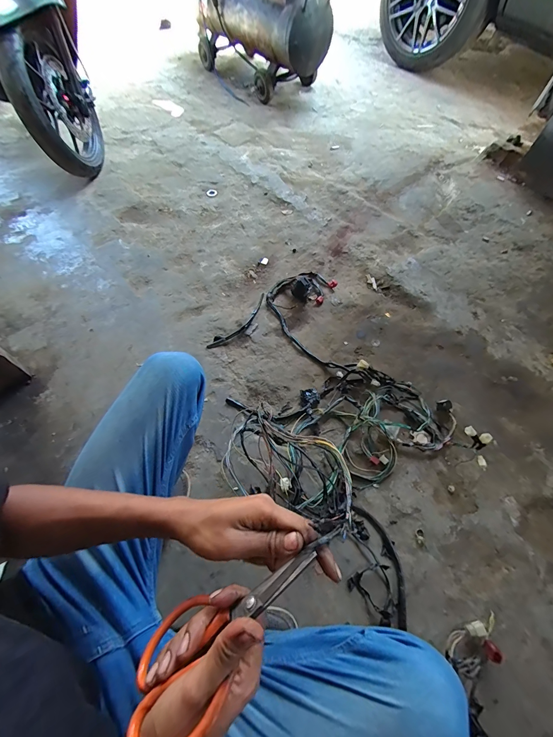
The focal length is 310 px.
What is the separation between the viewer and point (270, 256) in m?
1.177

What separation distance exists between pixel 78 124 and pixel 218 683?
1.728 m

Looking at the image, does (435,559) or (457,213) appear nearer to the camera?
(435,559)

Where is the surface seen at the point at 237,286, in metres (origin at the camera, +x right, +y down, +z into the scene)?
(-0.138, -0.294, 1.103)

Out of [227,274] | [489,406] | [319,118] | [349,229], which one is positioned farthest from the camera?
[319,118]

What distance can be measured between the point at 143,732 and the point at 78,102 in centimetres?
176.1

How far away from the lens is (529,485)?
30.72 inches

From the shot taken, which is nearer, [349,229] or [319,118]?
[349,229]

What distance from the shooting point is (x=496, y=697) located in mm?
573

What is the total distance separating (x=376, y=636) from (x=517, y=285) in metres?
1.217

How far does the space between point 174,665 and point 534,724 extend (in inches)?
29.30

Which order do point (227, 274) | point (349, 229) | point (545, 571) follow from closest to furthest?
point (545, 571), point (227, 274), point (349, 229)

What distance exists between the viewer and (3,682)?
25.7 cm

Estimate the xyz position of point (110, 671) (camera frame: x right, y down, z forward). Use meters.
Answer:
(-0.198, 0.362, 0.368)

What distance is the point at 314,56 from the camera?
5.153ft

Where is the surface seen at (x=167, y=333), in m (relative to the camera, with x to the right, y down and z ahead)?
(-0.345, -0.111, 0.972)

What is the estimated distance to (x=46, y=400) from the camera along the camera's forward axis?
853 millimetres

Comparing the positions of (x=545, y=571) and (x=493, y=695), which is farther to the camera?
(x=545, y=571)

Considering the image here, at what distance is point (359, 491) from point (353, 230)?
3.324 ft

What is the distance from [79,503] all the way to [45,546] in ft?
0.221

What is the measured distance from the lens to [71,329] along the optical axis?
0.967m

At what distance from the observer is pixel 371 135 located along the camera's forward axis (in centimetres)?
161.5

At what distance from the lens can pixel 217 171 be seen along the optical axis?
4.618ft
